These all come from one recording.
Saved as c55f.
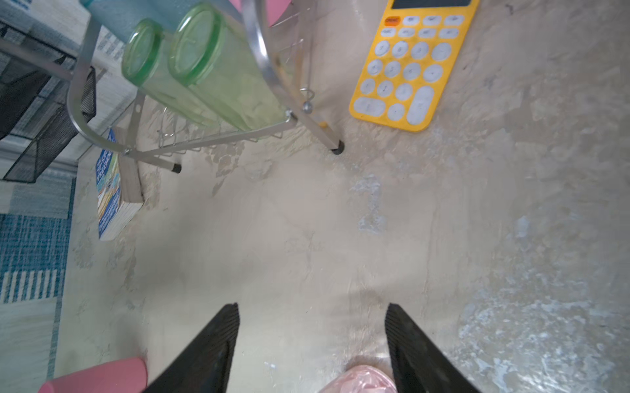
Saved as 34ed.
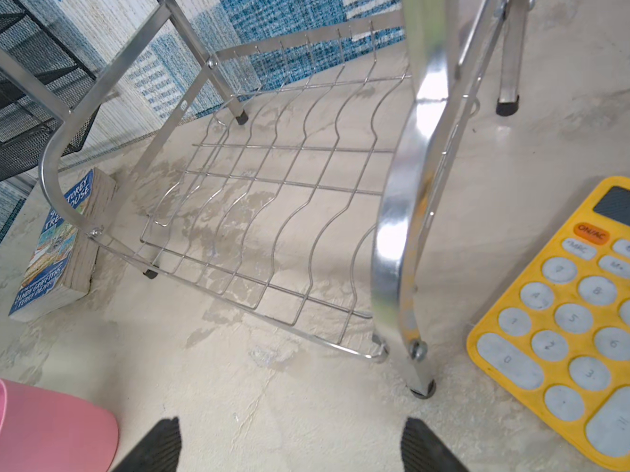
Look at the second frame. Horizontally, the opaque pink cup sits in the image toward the left.
